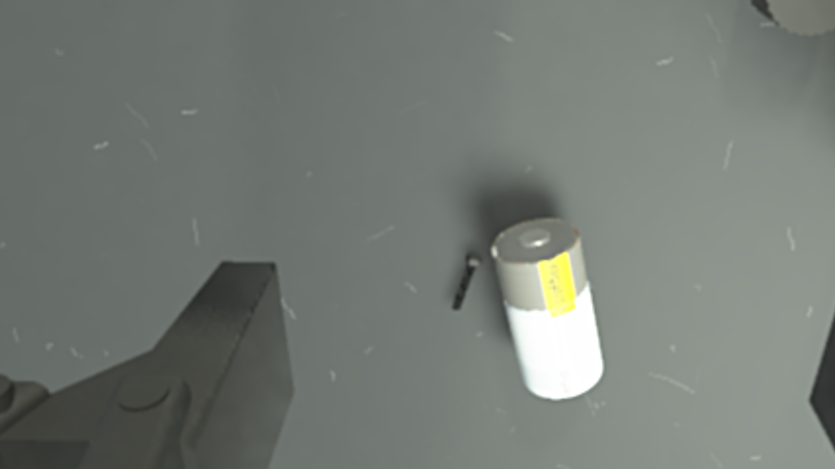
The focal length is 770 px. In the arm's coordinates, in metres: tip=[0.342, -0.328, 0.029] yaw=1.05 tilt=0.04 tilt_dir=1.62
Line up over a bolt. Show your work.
Bolt: at (466, 278)
Where the gripper would land: (511, 71)
Offset right in the picture ≈ -0.012 m
Offset up in the picture ≈ -0.066 m
Picture right, in the arm's axes = (cos(yaw), sin(yaw)) = (cos(1.05), sin(1.05)) = (0.498, 0.867)
Picture up, in the arm's axes = (-sin(yaw), cos(yaw)) = (-0.867, 0.498)
Move = offset right × picture right + offset up × picture up = -0.012 × (0.498, 0.867) + (-0.066) × (-0.867, 0.498) = (0.051, -0.043) m
Target = tip + move = (0.342, -0.328) + (0.051, -0.043) = (0.393, -0.371) m
Distance to move = √(0.051² + (-0.043)²) = 0.067 m
Already lined up (within 0.02 m)? 0.067 ≥ 0.02, so no
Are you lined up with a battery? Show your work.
Battery: at (548, 305)
Where the gripper would land: (511, 71)
Offset right in the picture ≈ 0.012 m
Offset up in the picture ≈ -0.061 m
Picture right, in the arm's axes = (cos(yaw), sin(yaw)) = (cos(1.05), sin(1.05)) = (0.498, 0.867)
Picture up, in the arm's axes = (-sin(yaw), cos(yaw)) = (-0.867, 0.498)
Move = offset right × picture right + offset up × picture up = 0.012 × (0.498, 0.867) + (-0.061) × (-0.867, 0.498) = (0.059, -0.020) m
Target = tip + move = (0.342, -0.328) + (0.059, -0.020) = (0.401, -0.348) m
Distance to move = √(0.059² + (-0.020)²) = 0.062 m
Lined up (within 0.02 m)? 0.062 ≥ 0.02, so no
